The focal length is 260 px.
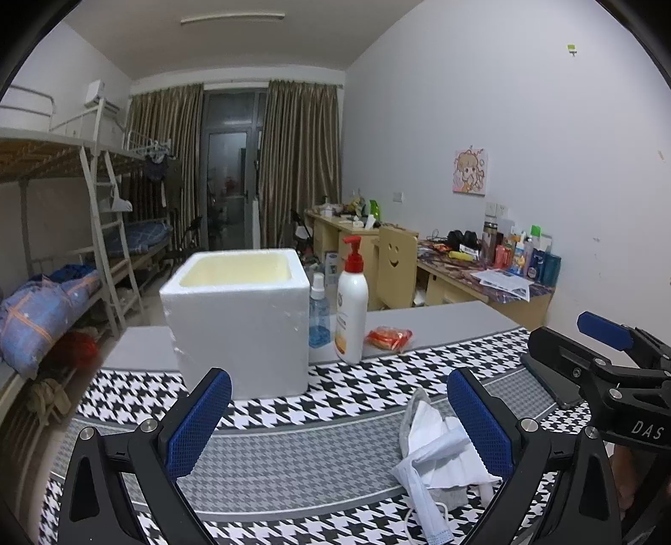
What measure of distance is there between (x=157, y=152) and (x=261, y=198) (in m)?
1.66

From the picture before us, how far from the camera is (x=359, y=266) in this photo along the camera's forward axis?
379mm

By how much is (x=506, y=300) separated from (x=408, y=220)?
1.56 m

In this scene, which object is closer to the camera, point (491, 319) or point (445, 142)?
point (491, 319)

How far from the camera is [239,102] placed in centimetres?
316.4

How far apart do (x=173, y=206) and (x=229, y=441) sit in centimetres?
357.9

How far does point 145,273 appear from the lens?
253.9 centimetres

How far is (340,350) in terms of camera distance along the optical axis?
409 mm

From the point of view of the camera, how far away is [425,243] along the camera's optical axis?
1.52m

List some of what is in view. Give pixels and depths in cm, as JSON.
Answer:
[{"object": "grey tabletop", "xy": [443, 320], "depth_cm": 57.0}, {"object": "houndstooth mat", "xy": [293, 464], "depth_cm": 22.0}, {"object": "small blue spray bottle", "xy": [319, 311], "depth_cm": 43.2}, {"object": "white foam box", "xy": [238, 320], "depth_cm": 27.2}, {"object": "white pump bottle", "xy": [351, 303], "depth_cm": 37.5}, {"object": "red snack packet", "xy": [389, 337], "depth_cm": 45.0}]

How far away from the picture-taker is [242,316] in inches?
10.70

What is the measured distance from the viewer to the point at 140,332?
427 millimetres

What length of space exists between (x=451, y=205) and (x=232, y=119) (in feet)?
11.08

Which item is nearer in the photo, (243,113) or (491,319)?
(491,319)

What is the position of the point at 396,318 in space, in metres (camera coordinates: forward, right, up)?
(0.567, 0.136, -0.101)

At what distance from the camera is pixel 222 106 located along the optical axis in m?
3.10

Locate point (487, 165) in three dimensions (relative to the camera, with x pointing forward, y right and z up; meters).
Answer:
(1.290, 0.905, 0.667)

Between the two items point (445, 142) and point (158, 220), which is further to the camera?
point (158, 220)
